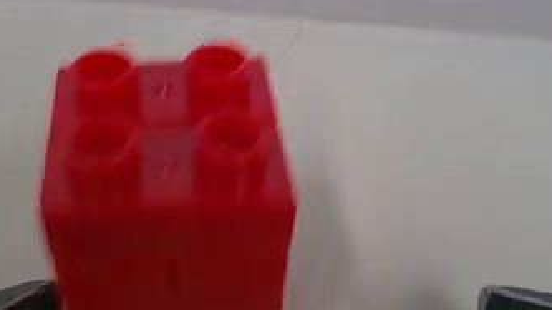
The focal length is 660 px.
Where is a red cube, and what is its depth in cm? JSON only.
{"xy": [169, 199], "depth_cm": 8.4}
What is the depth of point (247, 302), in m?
0.096
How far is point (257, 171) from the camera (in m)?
0.084
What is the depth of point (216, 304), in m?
0.096
